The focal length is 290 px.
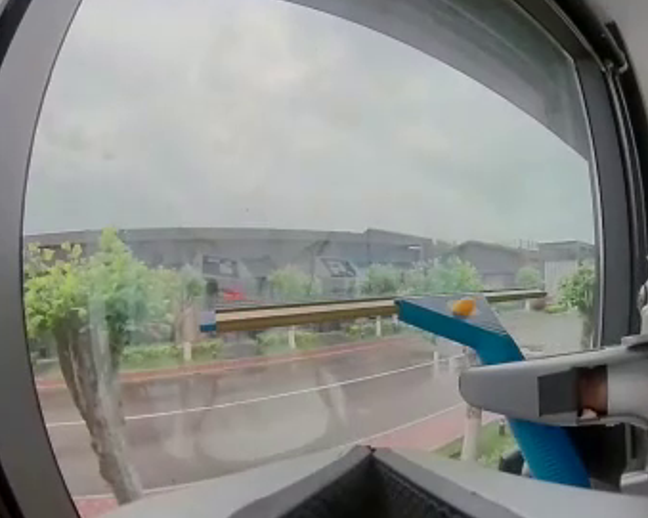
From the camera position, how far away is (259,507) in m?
0.057

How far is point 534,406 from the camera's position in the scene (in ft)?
0.340

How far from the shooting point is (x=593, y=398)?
0.277ft

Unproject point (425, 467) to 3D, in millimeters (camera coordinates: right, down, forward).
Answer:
(31, 66, 73)

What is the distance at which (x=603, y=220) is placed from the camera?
41.5cm

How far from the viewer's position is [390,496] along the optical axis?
7.3cm

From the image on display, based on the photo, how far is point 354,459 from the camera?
8.3cm

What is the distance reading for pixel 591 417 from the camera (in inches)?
3.22

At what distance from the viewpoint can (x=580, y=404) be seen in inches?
3.42

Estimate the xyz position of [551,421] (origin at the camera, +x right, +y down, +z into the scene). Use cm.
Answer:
(10.4, 7.3, 9.5)

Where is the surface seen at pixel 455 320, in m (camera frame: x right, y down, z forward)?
(0.088, 0.039, 0.176)

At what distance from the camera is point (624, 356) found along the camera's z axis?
0.076 meters

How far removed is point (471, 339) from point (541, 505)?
134 millimetres
